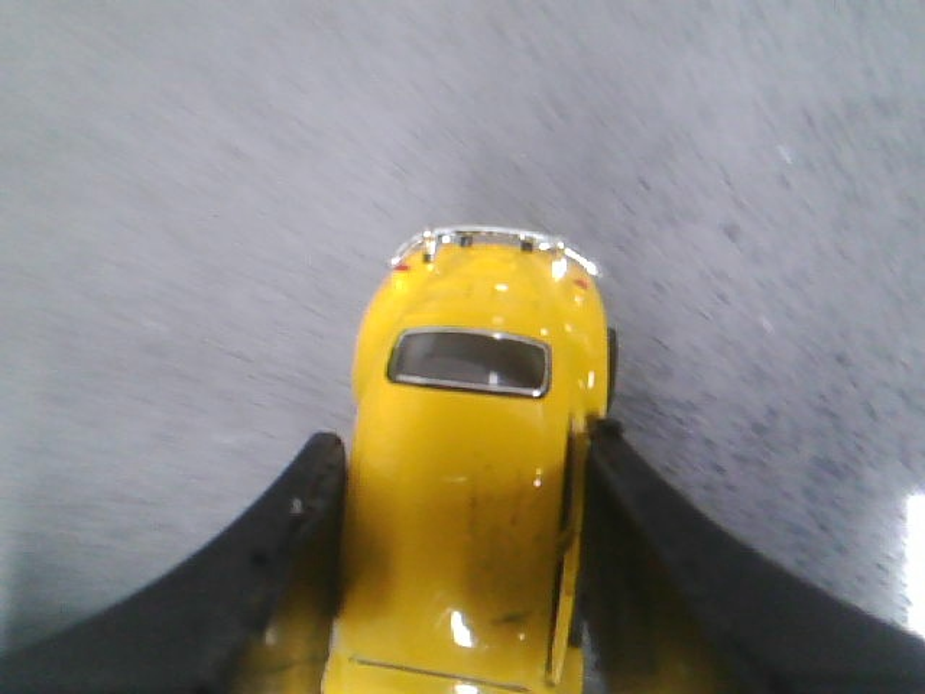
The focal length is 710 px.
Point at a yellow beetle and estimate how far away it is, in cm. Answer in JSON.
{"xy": [483, 367], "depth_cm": 10.7}
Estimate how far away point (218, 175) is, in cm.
29.8
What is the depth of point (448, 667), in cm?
10.2
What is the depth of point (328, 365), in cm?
26.5
